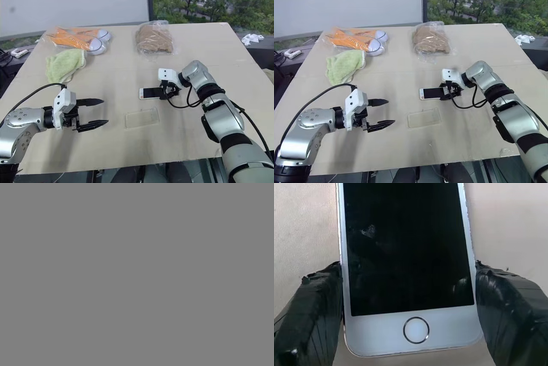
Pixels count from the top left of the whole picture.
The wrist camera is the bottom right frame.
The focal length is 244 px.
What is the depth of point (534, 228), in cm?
11.0
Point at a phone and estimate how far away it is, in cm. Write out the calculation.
Position in the image: (402, 213)
Edges: (339, 234), (469, 222)
Span in the image = √((469 − 339)² + (234 − 222)²) = 131 px
Actual span ≈ 5.5 cm
Depth = focal length × actual span / span in the image = 244 × 5.5 / 131 = 10.2 cm
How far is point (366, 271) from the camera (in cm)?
9.8
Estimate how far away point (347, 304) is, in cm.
9.6
